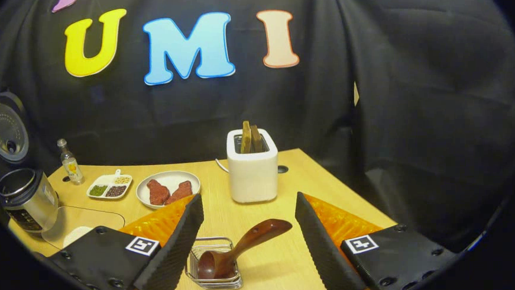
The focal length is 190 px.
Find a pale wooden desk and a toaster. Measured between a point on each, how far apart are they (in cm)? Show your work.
Pale wooden desk: at (341, 186), depth ≈ 47.6 cm
Toaster: at (252, 173), depth ≈ 43.5 cm
Gap in the image plane ≈ 27.7 cm
Depth gap = 47.6 - 43.5 = 4.1 cm
Straight-line distance = sqrt(gap in the image plane^2 + depth gap^2) = sqrt(27.7^2 + 4.1^2) = 28.0 cm
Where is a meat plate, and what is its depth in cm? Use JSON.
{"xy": [167, 190], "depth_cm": 50.2}
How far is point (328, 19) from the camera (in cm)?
76.7
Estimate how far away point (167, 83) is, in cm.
69.7
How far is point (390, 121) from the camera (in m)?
0.68
